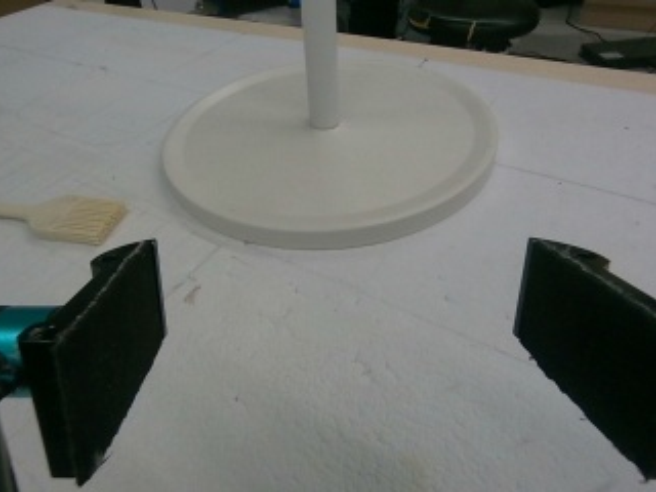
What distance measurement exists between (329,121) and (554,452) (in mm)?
204

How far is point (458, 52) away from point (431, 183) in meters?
0.215

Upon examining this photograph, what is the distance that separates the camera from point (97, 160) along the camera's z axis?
0.289 meters

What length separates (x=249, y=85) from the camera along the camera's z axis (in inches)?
13.12

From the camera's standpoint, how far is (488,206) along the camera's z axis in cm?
23.4

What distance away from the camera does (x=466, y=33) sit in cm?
106.6

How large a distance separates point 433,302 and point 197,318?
0.326 feet

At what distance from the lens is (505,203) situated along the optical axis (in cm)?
23.4

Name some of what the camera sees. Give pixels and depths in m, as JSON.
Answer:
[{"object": "brush", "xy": [54, 216], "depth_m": 0.244}]

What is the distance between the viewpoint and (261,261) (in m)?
0.211

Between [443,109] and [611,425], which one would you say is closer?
[611,425]

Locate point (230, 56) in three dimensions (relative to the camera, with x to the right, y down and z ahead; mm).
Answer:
(-93, -180, 416)

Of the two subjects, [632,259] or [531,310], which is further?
[632,259]

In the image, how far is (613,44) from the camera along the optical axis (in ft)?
6.504

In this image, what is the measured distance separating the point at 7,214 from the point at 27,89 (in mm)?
214

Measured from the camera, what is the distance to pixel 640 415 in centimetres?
7.4

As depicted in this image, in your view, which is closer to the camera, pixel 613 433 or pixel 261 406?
pixel 613 433

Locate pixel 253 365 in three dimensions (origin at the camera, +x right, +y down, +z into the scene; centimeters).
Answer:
(-2.9, 4.6, 16.9)
